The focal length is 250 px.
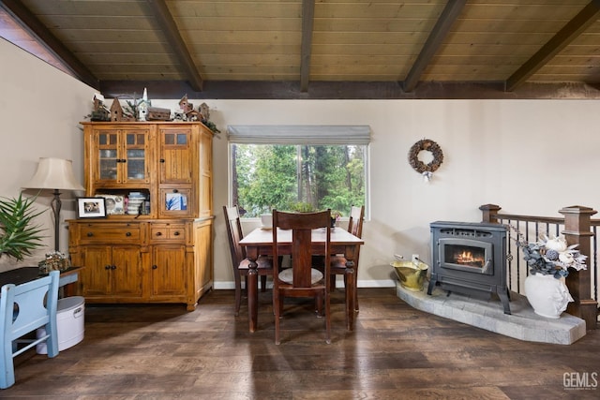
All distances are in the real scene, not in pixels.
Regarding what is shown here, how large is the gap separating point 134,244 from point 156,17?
7.28 feet

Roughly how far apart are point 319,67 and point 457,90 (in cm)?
188

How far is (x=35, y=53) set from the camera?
262 centimetres

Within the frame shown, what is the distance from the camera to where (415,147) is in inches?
127

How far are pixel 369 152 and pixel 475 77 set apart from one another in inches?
65.8

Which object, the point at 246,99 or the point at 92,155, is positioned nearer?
the point at 92,155

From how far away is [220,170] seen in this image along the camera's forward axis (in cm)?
324

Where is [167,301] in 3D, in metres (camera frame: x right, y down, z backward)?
(-1.37, 1.05, -2.55)

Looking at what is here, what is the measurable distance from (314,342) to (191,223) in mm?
1642

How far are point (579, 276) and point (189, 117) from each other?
159 inches

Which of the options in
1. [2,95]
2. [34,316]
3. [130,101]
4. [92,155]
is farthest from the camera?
[130,101]

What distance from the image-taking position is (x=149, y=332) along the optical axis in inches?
84.3

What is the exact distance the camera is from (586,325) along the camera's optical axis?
2.11 m

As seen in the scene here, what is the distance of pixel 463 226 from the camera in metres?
2.46

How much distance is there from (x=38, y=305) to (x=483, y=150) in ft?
15.6

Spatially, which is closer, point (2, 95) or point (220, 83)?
point (2, 95)

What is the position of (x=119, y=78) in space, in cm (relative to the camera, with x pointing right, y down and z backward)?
(-229, -155, -313)

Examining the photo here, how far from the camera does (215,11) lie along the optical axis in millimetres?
2447

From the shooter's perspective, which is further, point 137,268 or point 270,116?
point 270,116

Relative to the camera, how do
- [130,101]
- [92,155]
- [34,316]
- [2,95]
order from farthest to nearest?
[130,101] > [92,155] > [2,95] > [34,316]

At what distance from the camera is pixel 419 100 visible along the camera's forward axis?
327 cm

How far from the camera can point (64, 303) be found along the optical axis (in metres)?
2.00

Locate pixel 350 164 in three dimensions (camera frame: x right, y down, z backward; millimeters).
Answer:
(686, -487, -3369)
